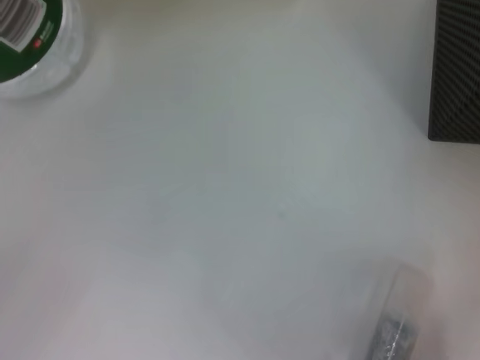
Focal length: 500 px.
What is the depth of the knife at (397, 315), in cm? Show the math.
Physical size ≈ 1.5 cm
Edge pixels: (382, 310), (421, 324)
Apparent size = √((421 - 382)² + (324 - 310)²) = 41 px
Depth = focal length × physical size / apparent size = 500 × 1.5 / 41 = 18.3 cm
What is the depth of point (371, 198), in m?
0.20
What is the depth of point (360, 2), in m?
0.22
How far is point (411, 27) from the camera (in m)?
0.21
